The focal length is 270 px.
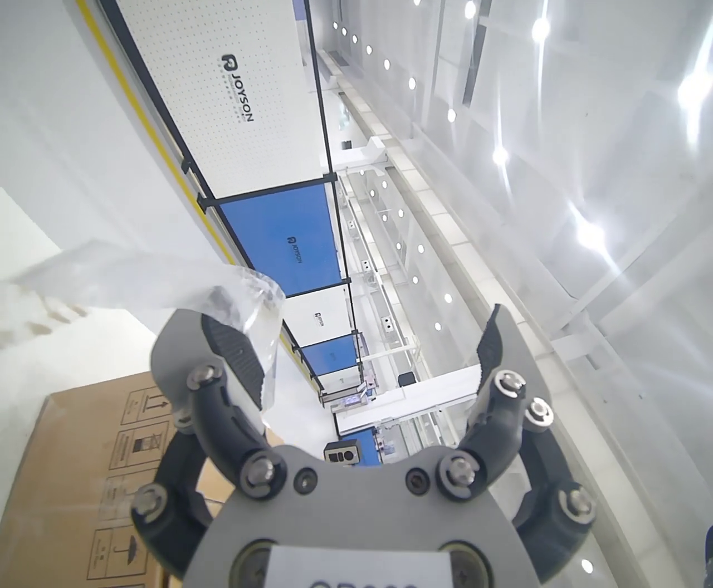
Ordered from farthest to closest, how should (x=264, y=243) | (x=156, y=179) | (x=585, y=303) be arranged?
(x=585, y=303)
(x=264, y=243)
(x=156, y=179)

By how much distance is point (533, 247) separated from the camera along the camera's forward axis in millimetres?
5248

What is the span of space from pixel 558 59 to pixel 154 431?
633.7 cm

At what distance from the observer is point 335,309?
3859 mm

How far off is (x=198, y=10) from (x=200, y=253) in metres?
1.444

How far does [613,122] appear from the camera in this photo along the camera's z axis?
3.560 meters

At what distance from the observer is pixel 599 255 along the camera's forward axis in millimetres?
4204

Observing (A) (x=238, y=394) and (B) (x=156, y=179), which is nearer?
(A) (x=238, y=394)

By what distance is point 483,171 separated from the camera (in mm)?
5807

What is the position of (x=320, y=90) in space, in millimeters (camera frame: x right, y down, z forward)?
(-288, -1413, 1789)

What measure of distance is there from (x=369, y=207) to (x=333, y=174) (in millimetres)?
6594

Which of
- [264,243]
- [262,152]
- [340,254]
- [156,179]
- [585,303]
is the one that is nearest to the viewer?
[156,179]

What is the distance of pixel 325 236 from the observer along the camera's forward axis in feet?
9.162

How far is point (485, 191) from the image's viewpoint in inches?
233.95

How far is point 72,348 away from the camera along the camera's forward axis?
29.3cm

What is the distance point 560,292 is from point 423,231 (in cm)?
359.5

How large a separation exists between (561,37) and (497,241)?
3.634 m

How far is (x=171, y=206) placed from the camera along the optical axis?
170.9cm

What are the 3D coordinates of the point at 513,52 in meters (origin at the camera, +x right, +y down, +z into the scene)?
(2.746, -4.414, 4.477)

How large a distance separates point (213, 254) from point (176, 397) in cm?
240.6

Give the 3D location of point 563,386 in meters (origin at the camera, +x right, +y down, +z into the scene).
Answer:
(3.804, 1.743, 4.859)

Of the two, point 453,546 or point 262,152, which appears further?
point 262,152

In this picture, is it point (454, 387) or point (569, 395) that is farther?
point (454, 387)
